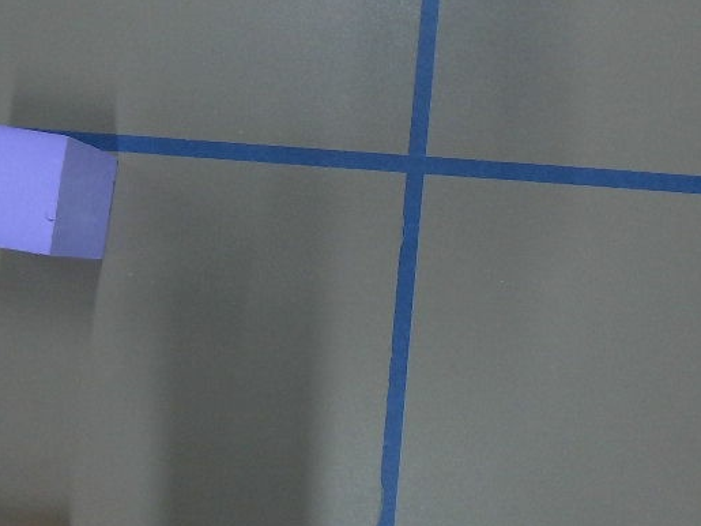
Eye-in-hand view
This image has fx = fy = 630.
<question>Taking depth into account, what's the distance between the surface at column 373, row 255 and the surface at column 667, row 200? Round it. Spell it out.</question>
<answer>Seventeen centimetres.</answer>
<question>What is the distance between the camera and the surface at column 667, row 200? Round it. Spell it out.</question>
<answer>Thirty-five centimetres.</answer>
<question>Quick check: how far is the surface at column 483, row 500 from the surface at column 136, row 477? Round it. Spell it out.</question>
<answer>Twenty centimetres.</answer>
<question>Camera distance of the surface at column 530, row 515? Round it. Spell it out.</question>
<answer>Thirty-five centimetres.</answer>
